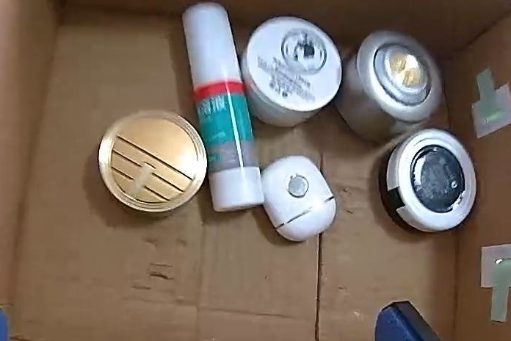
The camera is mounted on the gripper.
Q1. Is the gold cap located at (150, 155) skinnier than 0.033 metres?
(A) Yes (B) No
A1. (B) No

Q2. From the gold cap located at (150, 155) to the cardboard box located at (191, 311): what is the 3D move in camera-relative left/right, up/down and forward/back?
(A) 0.024 metres left, 0.097 metres up, 0.011 metres forward (B) 0.024 metres right, 0.097 metres up, 0.011 metres forward (C) 0.024 metres right, 0.097 metres down, 0.011 metres forward (D) 0.024 metres left, 0.097 metres down, 0.011 metres forward
A2. (C) 0.024 metres right, 0.097 metres down, 0.011 metres forward

